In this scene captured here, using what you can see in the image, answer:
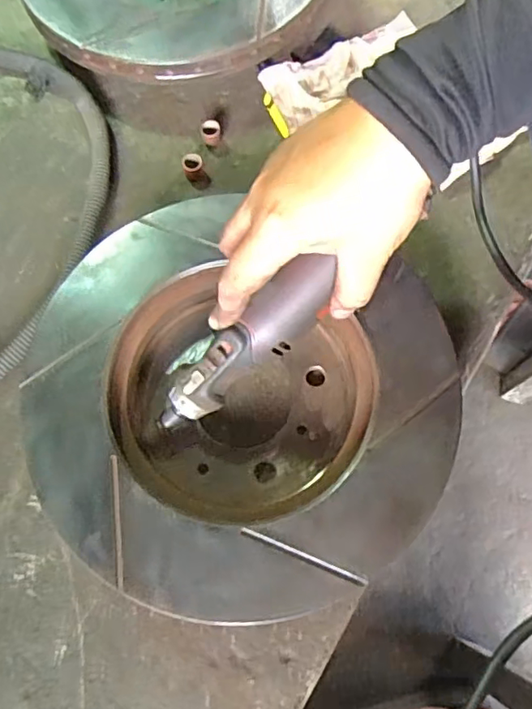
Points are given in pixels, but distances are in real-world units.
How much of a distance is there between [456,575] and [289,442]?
1.021 feet

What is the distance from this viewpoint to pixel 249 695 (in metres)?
0.320

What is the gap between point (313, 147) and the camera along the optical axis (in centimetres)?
26.5

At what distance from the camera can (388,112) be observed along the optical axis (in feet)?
0.806

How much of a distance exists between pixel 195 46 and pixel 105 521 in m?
0.334

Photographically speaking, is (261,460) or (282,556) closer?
(282,556)

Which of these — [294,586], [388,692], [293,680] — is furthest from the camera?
[388,692]

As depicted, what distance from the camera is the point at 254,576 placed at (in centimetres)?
29.9

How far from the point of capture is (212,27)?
0.419m

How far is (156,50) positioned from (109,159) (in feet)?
0.282

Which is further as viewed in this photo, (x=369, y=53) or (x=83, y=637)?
(x=369, y=53)

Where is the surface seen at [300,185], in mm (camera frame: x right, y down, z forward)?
(16, -78, 258)

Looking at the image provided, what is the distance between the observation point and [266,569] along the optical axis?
0.300m

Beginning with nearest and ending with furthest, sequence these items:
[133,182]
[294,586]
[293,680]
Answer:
[294,586], [293,680], [133,182]

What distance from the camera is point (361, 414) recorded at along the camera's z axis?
0.330 metres

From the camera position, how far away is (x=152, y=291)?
0.351 metres

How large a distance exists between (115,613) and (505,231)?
369 mm

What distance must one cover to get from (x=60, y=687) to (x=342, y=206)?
12.11 inches

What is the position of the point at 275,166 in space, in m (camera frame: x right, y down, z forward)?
(0.005, -0.091, 0.273)

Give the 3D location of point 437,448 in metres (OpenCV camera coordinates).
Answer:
(0.097, 0.053, 0.318)

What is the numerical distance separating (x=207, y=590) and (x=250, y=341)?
0.444ft

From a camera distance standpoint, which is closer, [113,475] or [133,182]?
[113,475]

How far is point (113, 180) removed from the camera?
1.416ft
